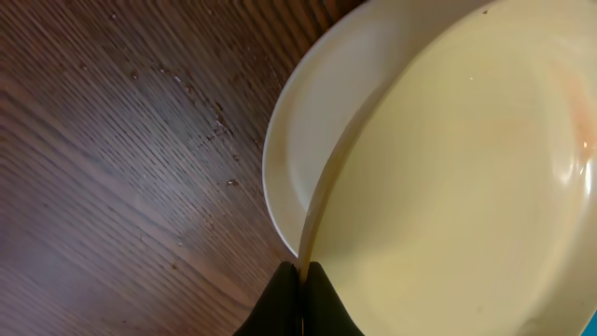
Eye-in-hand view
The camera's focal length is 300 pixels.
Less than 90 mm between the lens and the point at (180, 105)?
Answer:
Nope.
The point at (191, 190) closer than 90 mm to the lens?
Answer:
Nope.
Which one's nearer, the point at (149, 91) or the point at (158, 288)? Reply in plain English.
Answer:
From the camera's viewpoint, the closer of the point at (149, 91) and the point at (158, 288) is the point at (149, 91).
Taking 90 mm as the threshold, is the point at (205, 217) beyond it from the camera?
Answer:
Yep.
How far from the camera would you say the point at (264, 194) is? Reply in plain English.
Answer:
By my estimate, the point at (264, 194) is 194 mm from the camera.
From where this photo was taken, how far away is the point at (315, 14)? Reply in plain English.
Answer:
From where the picture was taken, the point at (315, 14) is about 149 mm away.
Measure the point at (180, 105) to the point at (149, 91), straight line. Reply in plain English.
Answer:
As the crow flies, the point at (180, 105) to the point at (149, 91) is 17 mm.
